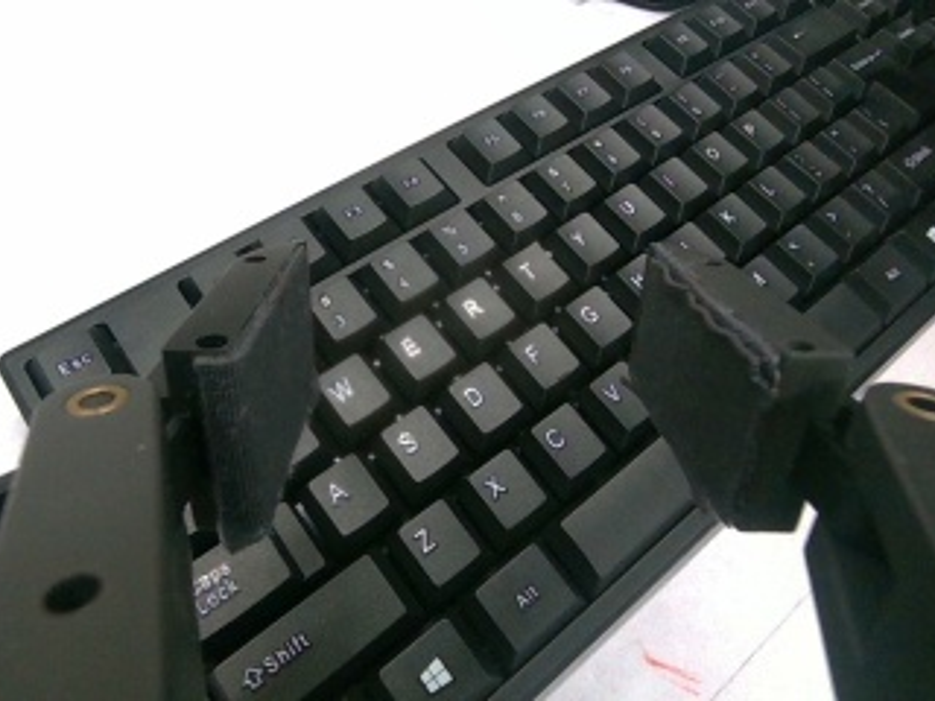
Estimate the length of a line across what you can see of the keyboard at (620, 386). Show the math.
Physical size ≈ 13.2 cm
Endpoints: (479, 112), (700, 540)
Apparent size = sqrt((700 - 479)^2 + (540 - 112)^2) = 482 px
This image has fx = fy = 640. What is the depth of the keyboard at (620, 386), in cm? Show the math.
Distance from the camera = focal length * physical size / apparent size = 640 * 13.2 / 482 = 17.5 cm
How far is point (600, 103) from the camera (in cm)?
19.2
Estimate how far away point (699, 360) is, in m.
0.088
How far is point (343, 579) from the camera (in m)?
0.127
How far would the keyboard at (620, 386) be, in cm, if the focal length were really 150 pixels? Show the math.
Distance from the camera = focal length * physical size / apparent size = 150 * 13.2 / 482 = 4.1 cm
